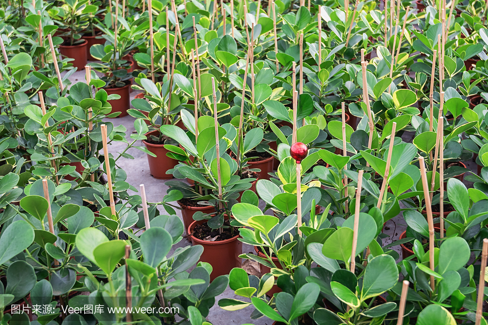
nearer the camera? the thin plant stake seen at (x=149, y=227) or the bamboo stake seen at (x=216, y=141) the thin plant stake
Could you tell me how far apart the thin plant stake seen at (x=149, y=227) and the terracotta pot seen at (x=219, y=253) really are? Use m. 0.56 meters
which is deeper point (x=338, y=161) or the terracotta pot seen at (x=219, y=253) the terracotta pot seen at (x=219, y=253)
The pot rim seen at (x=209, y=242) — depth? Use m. 2.04 meters
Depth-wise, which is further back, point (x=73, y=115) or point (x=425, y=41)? point (x=425, y=41)
